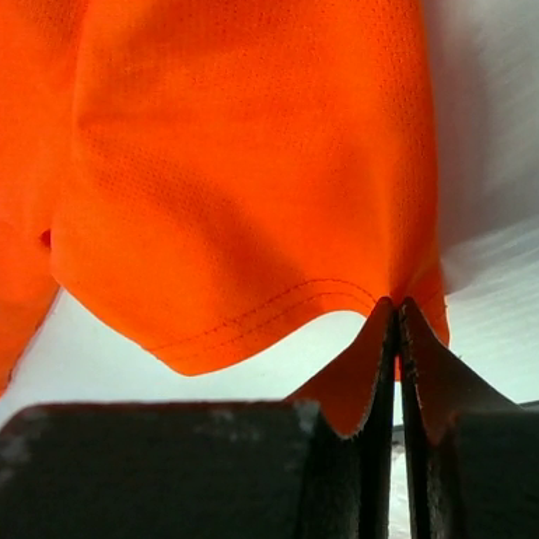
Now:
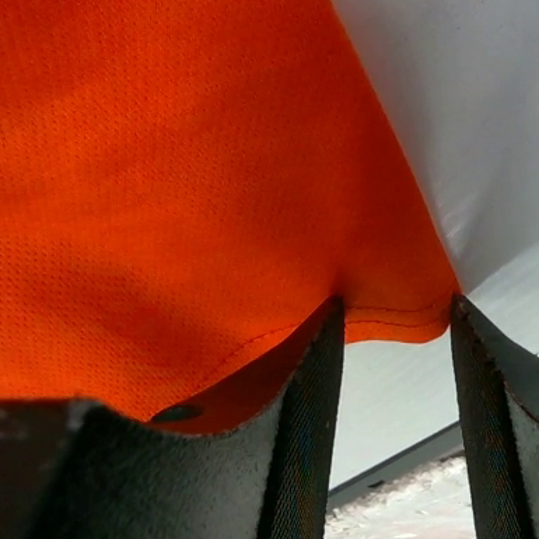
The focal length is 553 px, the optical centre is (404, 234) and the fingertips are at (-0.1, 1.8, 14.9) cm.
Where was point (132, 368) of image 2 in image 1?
[217, 275]
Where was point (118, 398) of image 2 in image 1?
[201, 295]
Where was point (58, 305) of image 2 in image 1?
[175, 209]
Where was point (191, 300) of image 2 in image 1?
[273, 234]
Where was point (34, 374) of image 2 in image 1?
[145, 257]
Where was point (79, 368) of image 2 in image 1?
[178, 263]
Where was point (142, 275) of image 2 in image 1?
[243, 202]
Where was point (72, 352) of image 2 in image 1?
[176, 248]
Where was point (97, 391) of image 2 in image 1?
[187, 285]
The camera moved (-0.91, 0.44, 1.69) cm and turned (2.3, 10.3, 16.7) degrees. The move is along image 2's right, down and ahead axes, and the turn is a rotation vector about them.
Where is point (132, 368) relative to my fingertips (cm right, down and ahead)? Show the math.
Match in image 1: (217, 275)
Lens distortion: small
With the camera's turn undone = (217, 275) rotated by (-2.3, -10.3, -16.7) degrees = (123, 373)
Disparity in x = 123 - 132 = -9 px, too small to triangulate
Depth by eye ≈ 14.6 cm
Right of the camera = (x - centre x) · depth / focal length = (132 - 404) · 14.6 / 553 = -7.2 cm
Down from the camera = (y - centre y) · depth / focal length = (368 - 234) · 14.6 / 553 = 3.5 cm
Offset = (right, down, depth) - fingertips = (-7.2, 3.5, 14.6) - (-0.1, 1.8, 14.9) = (-7.1, 1.7, -0.3) cm
Would the fingertips close on that exact spot? no
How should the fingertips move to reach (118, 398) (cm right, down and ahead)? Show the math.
Match in image 1: (201, 295)
Lens distortion: small
With the camera's turn undone = (201, 295) rotated by (-2.3, -10.3, -16.7) degrees = (111, 400)
Disparity in x = 111 - 118 = -7 px, too small to triangulate
Depth by eye ≈ 15.0 cm
Right of the camera ≈ -7.9 cm
Down from the camera ≈ 4.5 cm
Offset = (right, down, depth) - fingertips = (-7.9, 4.5, 15.0) - (-0.1, 1.8, 14.9) = (-7.8, 2.7, 0.1) cm
Would the fingertips close on that exact spot? no
